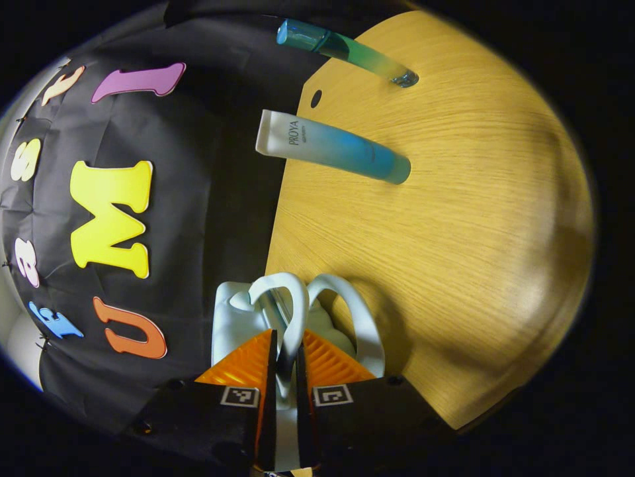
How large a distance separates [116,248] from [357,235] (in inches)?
22.97

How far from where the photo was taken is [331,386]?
0.066 meters

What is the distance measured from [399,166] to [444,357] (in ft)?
0.567

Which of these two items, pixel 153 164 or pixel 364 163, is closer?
pixel 364 163

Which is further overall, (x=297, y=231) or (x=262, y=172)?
(x=262, y=172)

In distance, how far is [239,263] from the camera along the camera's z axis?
0.523 metres

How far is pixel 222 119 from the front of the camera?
1.323 feet

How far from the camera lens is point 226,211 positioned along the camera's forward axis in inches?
18.66

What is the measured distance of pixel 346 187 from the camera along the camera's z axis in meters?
0.261

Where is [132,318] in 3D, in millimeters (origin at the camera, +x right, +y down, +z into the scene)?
(-572, 290, 431)

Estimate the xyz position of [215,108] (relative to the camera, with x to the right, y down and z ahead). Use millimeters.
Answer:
(-236, -371, 385)

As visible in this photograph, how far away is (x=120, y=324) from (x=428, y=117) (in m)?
0.917

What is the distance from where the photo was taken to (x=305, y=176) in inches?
15.36

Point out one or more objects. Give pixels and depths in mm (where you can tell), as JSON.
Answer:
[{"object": "blue tube", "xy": [333, 147], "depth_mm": 131}, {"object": "green bottle", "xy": [346, 52]}, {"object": "wooden table", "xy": [461, 218], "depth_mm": 125}, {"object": "suitcase", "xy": [231, 318]}]

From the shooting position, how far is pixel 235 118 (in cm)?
41.6

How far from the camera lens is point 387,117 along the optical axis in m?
0.195

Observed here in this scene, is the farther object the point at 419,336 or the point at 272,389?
the point at 419,336

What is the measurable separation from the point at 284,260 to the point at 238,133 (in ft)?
1.191
